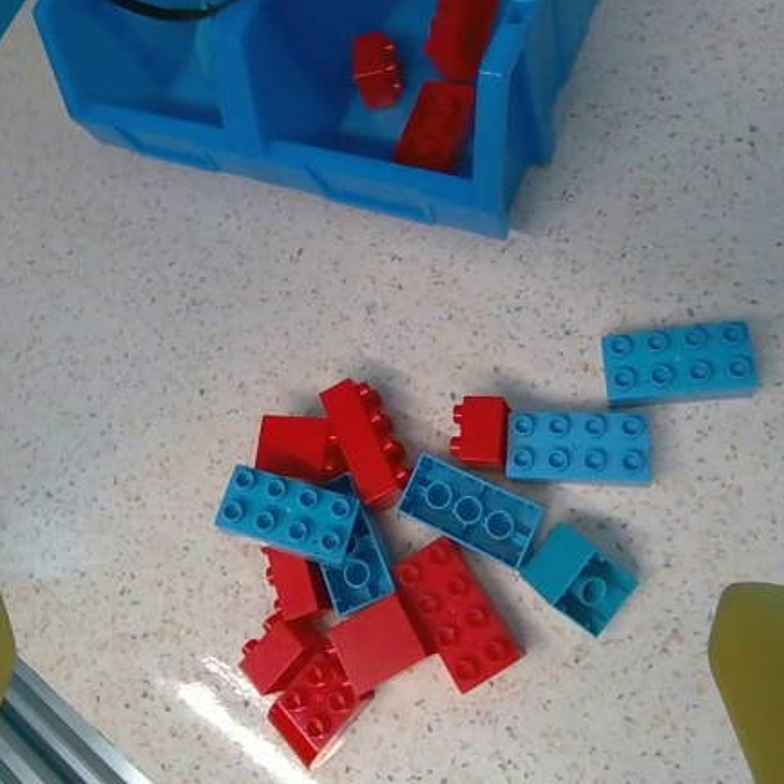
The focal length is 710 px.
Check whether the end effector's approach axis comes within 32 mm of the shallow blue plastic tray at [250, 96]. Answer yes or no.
no
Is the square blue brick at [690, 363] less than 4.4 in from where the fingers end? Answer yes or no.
no
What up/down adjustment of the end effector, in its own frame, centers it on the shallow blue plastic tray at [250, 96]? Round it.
Shift 3 cm up.
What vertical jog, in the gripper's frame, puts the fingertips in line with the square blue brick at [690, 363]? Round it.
The gripper should go 7 cm down.
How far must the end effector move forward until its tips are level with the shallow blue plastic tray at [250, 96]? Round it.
33 cm along the approach axis.
